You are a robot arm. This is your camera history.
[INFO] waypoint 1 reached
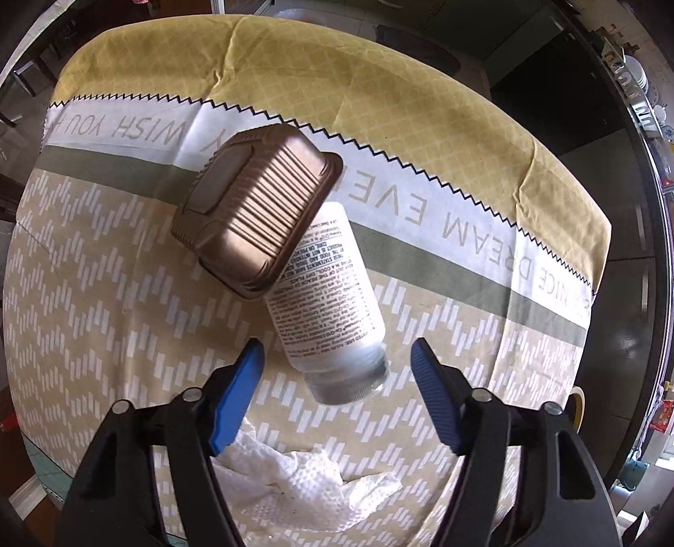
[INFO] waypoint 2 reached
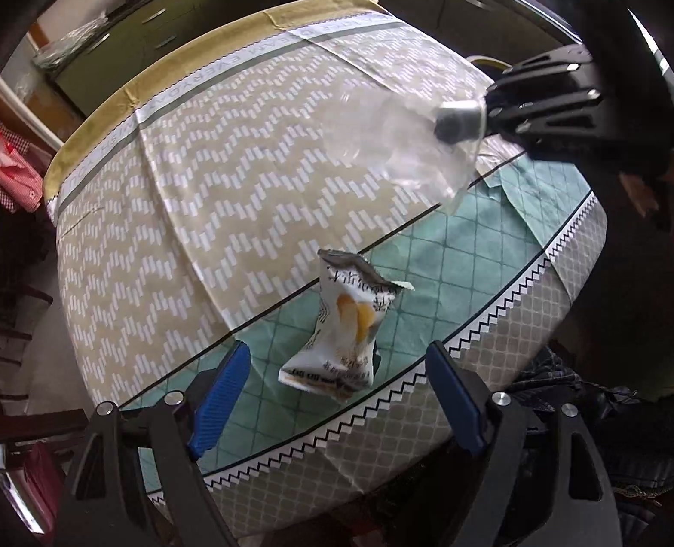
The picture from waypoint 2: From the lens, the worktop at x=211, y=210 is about 193mm away.
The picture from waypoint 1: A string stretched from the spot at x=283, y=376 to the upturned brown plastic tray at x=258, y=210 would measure 95mm.
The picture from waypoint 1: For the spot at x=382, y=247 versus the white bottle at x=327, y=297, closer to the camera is the white bottle at x=327, y=297.
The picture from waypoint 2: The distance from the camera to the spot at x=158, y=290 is 178mm.
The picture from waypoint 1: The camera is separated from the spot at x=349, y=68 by 136mm.
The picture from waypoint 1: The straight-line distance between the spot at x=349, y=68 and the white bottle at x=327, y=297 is 150mm.
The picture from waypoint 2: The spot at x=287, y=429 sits 155mm from the camera.
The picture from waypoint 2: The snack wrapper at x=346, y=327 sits 137mm from the camera.
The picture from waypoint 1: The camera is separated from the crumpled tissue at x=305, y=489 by 110mm.
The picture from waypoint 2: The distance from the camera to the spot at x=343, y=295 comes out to 136mm.
